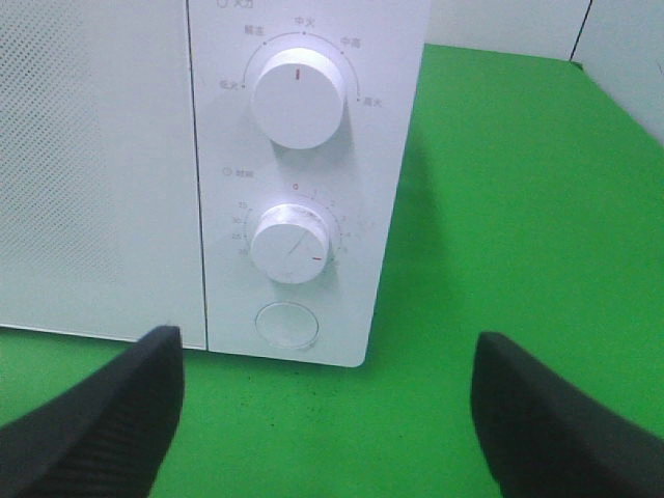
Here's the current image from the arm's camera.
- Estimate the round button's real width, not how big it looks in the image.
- 4 cm
